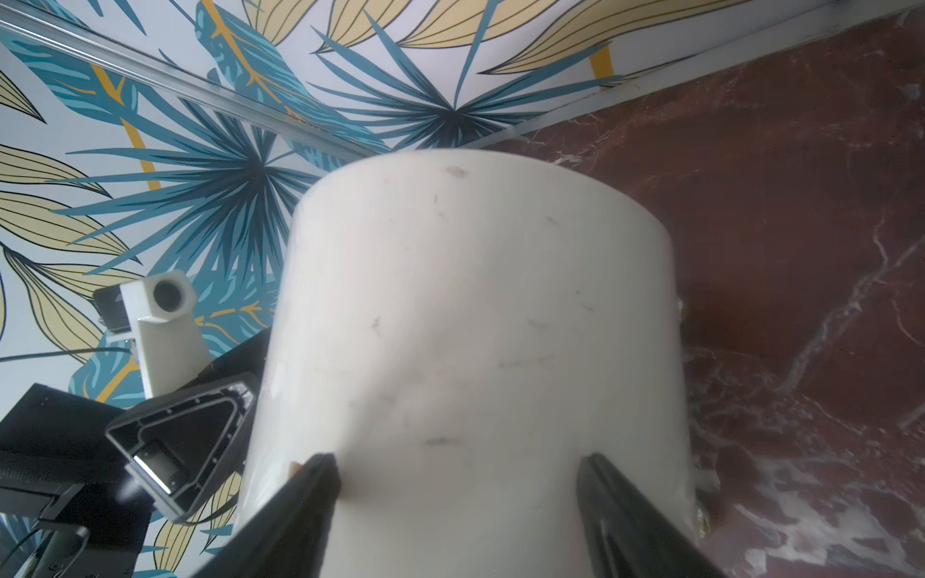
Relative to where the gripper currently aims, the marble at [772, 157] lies 20.5 centimeters right and 6.3 centimeters up.
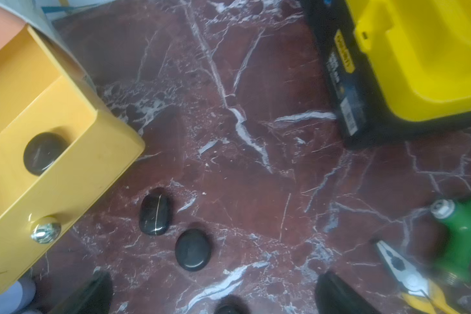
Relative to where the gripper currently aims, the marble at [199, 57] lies 2.5 centimeters left and 6.5 centimeters up.
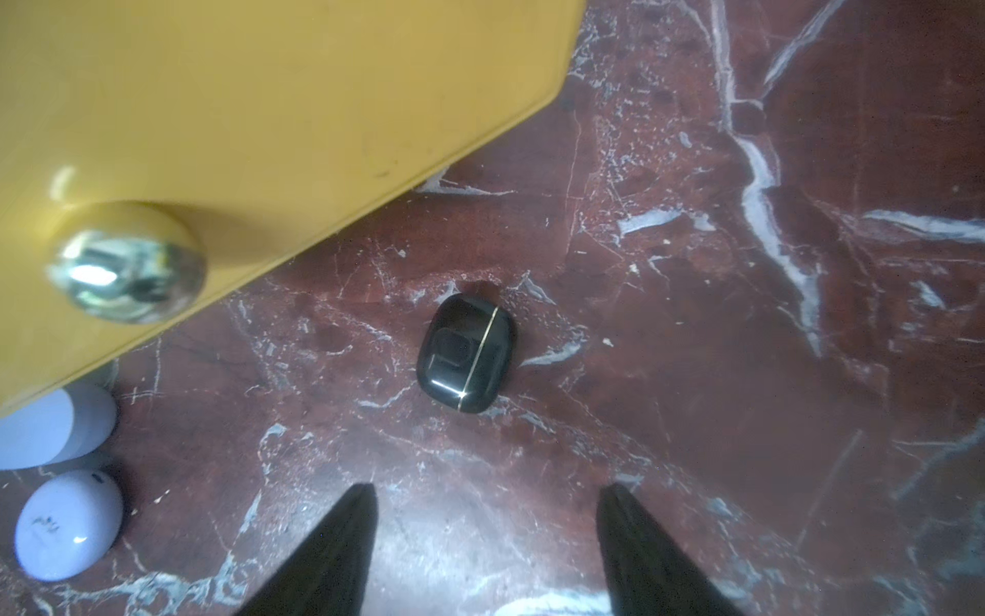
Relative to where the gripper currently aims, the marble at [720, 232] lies 12.5 centimeters right and 3.7 centimeters up.
